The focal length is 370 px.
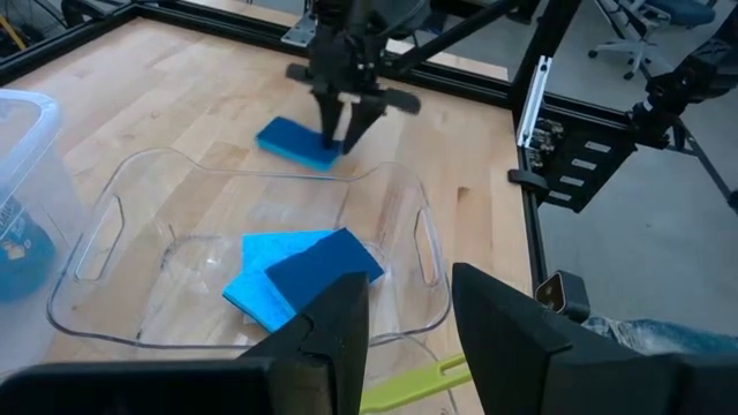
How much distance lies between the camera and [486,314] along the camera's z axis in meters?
0.080

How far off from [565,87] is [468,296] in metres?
3.162

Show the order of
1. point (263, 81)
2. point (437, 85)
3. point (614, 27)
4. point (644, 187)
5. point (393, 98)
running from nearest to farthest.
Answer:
point (393, 98) < point (263, 81) < point (437, 85) < point (644, 187) < point (614, 27)

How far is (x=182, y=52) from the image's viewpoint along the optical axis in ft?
2.069

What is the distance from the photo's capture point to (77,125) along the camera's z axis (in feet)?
1.550

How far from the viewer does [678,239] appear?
6.082ft

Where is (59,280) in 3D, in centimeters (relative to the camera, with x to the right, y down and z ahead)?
(-28.1, 6.3, 33.2)

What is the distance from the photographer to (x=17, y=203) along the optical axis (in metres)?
0.277

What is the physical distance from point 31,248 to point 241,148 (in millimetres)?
245

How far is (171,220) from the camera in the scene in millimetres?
398

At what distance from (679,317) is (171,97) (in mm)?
1946

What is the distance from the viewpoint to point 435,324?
0.358 metres

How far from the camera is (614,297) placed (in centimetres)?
153.9

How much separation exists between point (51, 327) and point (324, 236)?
0.241m

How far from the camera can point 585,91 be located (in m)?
2.748

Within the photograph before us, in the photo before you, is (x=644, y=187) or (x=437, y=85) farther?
(x=644, y=187)

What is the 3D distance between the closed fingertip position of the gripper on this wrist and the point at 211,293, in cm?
29.7

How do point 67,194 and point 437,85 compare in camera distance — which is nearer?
point 67,194

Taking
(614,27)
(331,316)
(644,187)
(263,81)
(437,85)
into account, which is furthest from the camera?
(614,27)

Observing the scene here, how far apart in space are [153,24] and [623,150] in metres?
0.892

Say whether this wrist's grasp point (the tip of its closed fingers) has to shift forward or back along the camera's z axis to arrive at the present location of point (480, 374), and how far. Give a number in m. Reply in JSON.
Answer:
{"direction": "back", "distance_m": 0.024}

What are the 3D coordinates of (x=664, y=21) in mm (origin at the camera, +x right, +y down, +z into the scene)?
(2254, -1462, 2844)

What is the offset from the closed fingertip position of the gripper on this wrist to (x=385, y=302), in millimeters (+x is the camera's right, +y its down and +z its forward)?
(4, 72, 265)

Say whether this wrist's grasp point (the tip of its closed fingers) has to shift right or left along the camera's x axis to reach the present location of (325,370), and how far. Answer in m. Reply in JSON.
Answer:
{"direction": "left", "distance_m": 0.017}

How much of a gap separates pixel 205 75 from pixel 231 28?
0.490ft

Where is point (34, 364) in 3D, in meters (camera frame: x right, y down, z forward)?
(-0.263, 0.120, 0.288)
